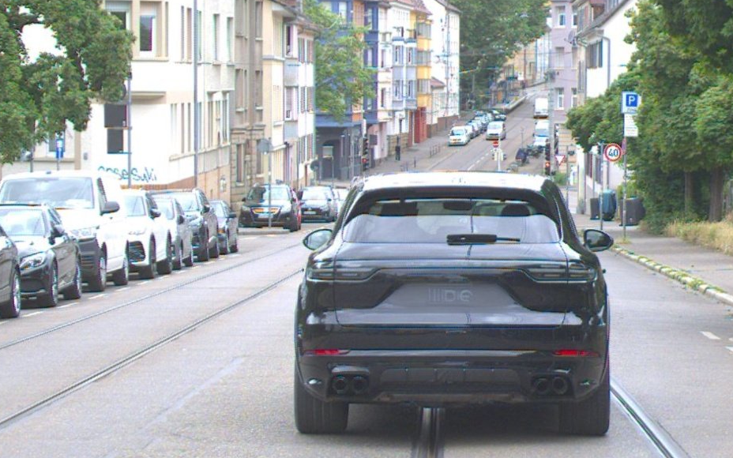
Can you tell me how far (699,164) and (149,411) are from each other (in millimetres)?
52830

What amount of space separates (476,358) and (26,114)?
44.4m

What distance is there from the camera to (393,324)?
15.9 m

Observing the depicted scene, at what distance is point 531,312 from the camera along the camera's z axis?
1587cm

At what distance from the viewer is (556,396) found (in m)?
16.1

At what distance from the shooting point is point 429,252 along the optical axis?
16.0 m

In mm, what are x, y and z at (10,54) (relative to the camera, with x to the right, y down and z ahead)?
(-7748, -3770, 59444)

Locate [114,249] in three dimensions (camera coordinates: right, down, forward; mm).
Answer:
(-3941, 325, 42649)

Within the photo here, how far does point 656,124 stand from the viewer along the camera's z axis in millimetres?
74894

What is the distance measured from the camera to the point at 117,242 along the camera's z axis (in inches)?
1695

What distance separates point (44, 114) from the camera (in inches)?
2330

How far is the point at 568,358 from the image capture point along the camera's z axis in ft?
52.4

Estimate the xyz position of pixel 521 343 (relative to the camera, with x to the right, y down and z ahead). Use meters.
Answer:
(0.91, 0.67, 15.88)

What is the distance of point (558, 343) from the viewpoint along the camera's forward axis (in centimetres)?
1586
